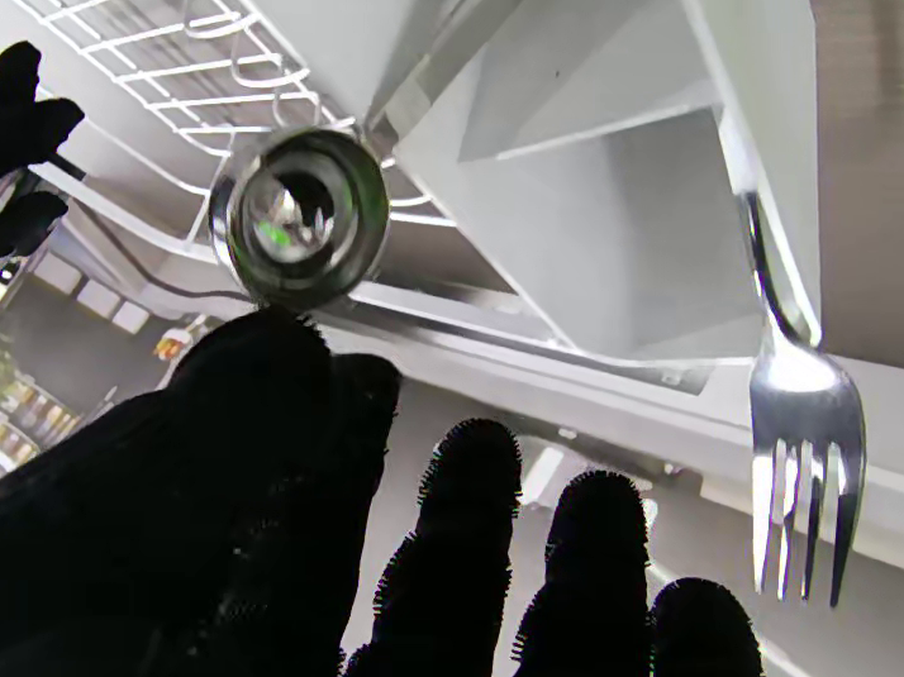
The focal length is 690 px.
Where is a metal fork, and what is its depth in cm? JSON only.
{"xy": [805, 396], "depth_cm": 14.5}
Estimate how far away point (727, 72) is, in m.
0.088
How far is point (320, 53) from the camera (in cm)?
10.8
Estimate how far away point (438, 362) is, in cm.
53.4
